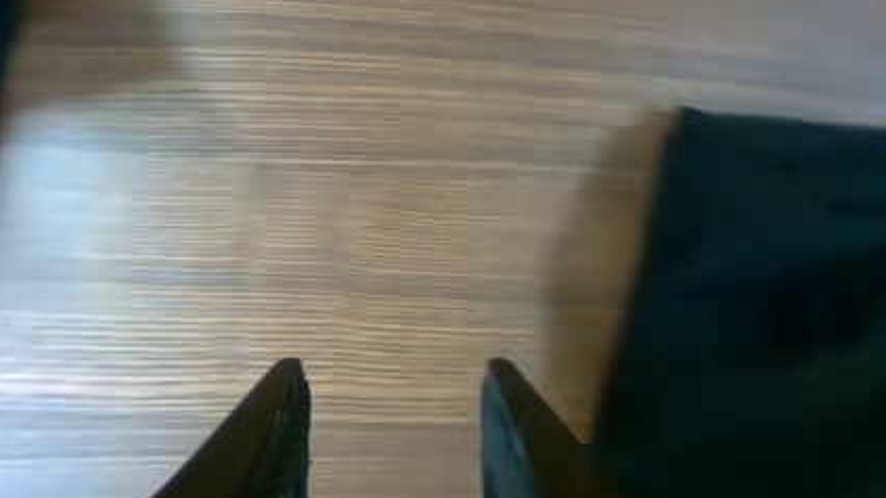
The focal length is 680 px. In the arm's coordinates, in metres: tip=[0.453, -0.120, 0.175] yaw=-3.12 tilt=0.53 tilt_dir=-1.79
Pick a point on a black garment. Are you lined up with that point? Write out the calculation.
Black garment: at (840, 394)
Spot straight below the gripper: (335, 258)
Offset right in the picture ≈ 0.225 m
Offset up in the picture ≈ -0.062 m
Picture right, in the arm's axes = (cos(yaw), sin(yaw)) = (cos(-3.12), sin(-3.12)) = (-1.000, -0.022)
Picture up, in the arm's axes = (-sin(yaw), cos(yaw)) = (0.022, -1.000)
Move = offset right * picture right + offset up * picture up = 0.225 * (-1.000, -0.022) + (-0.062) * (0.022, -1.000) = (-0.226, 0.057) m
Goal = tip + move = (0.453, -0.120) + (-0.226, 0.057) = (0.227, -0.063) m
Distance to move = sqrt((-0.226)^2 + 0.057^2) = 0.233 m
Lined up (within 0.02 m)? 0.233 >= 0.02, so no
